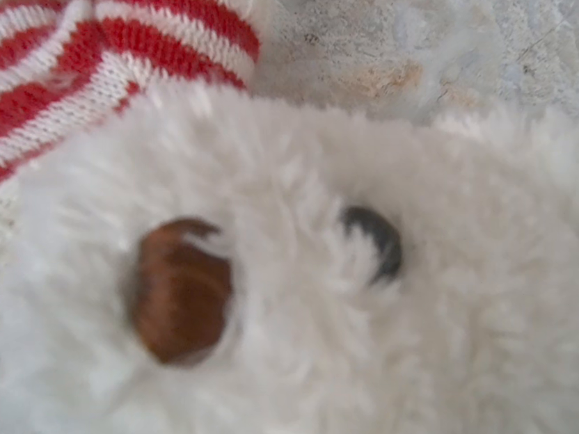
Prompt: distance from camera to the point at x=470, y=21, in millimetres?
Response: 193 millimetres

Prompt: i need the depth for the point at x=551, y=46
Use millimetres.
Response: 180 millimetres

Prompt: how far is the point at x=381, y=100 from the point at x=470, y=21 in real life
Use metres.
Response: 0.048 metres

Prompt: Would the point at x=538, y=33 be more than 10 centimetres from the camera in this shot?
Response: yes

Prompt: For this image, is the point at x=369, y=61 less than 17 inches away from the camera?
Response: yes

